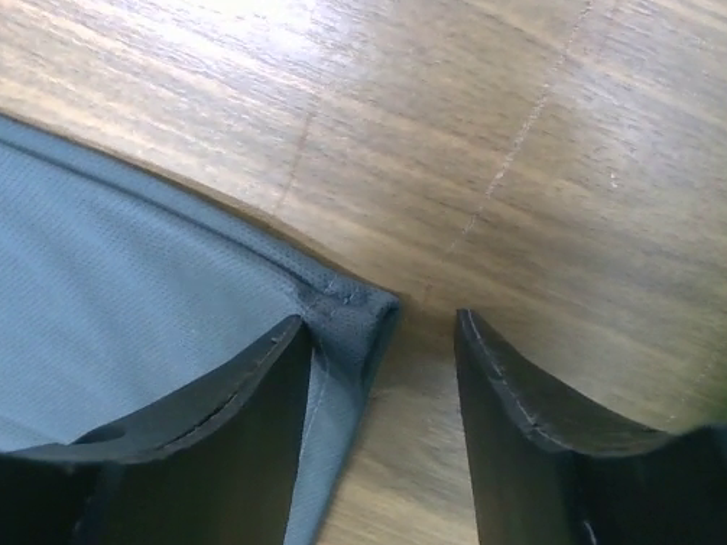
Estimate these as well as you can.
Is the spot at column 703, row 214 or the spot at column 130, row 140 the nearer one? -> The spot at column 703, row 214
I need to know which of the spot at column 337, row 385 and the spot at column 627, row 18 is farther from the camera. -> The spot at column 337, row 385
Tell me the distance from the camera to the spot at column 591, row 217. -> ~13.5 centimeters
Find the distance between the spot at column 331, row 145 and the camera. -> ~14.2 centimeters
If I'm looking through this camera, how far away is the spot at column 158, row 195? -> ~15.6 centimeters
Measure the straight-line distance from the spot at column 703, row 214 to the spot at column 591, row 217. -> ~2.6 centimeters
